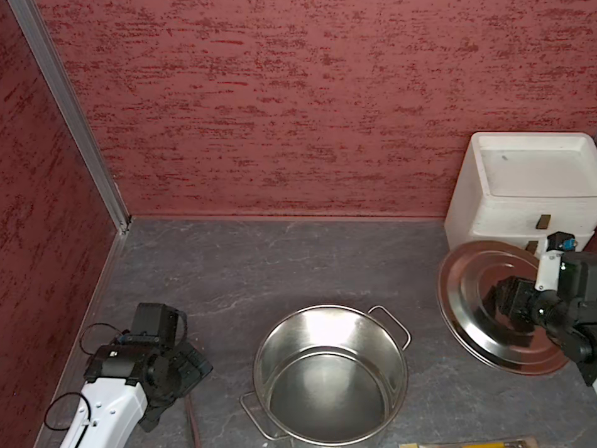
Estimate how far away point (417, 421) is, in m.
0.894
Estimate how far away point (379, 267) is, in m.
1.150
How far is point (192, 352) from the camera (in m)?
0.761
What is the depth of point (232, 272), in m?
1.121
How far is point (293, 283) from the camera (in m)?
1.107
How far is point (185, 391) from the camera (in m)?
0.726
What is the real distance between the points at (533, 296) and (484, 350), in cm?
12.1
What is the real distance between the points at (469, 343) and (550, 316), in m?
0.142
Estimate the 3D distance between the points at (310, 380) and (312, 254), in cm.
34.1
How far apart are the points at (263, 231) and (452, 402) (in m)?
0.623
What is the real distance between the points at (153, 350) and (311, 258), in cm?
62.4
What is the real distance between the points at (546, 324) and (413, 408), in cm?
35.3
